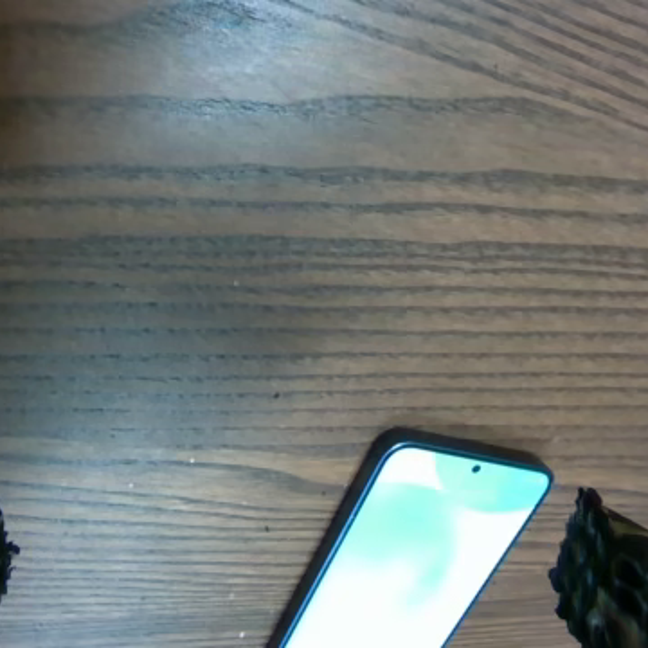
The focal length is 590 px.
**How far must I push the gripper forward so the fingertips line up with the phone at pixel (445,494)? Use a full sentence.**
The along-axis distance from the fingertips to the phone works out to 8.6 cm.

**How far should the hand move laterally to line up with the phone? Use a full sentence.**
To line the gripper up with the phone, it needs to move 5.4 cm to the right.

